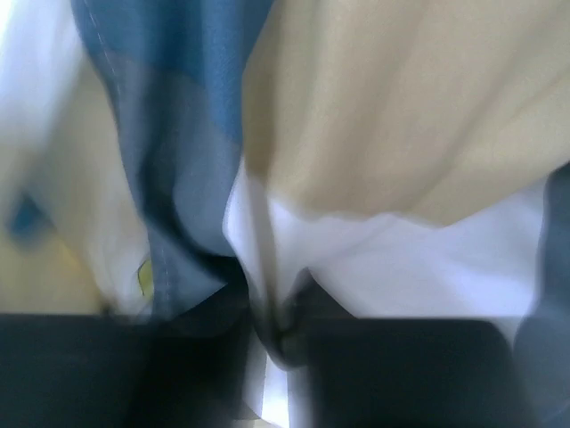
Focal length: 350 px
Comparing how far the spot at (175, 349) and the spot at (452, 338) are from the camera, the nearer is the spot at (452, 338).
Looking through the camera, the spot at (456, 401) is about one inch away.
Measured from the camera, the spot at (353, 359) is two inches away.
